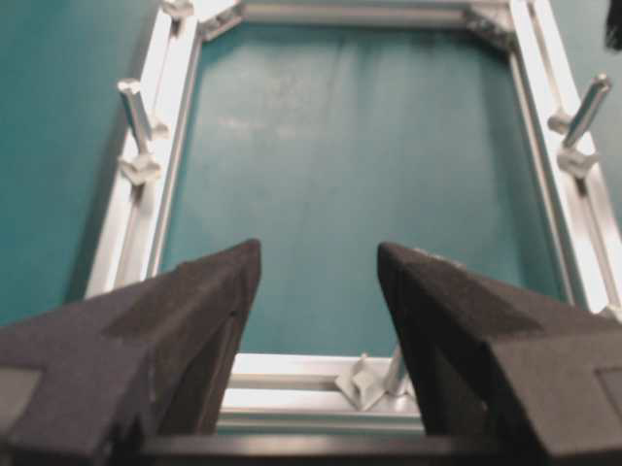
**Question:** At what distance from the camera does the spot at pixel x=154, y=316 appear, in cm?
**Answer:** Its depth is about 8.8 cm.

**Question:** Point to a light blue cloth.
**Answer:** I can't see the light blue cloth here.

